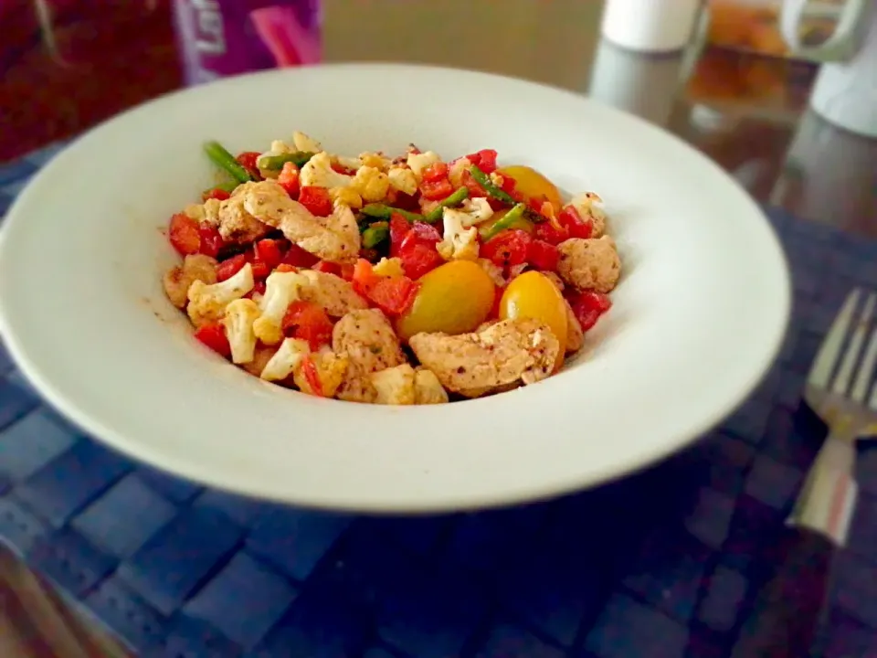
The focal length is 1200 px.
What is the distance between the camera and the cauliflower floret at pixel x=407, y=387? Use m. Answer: approx. 0.378 m
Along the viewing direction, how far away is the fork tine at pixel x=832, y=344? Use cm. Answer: approx. 45.1 cm
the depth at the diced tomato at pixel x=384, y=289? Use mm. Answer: approx. 415 mm
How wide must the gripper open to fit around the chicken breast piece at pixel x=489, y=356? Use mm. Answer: approx. 21 mm
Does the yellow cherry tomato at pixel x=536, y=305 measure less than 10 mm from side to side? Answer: no
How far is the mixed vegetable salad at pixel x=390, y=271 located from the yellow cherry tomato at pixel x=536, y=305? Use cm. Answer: approx. 5.2 cm
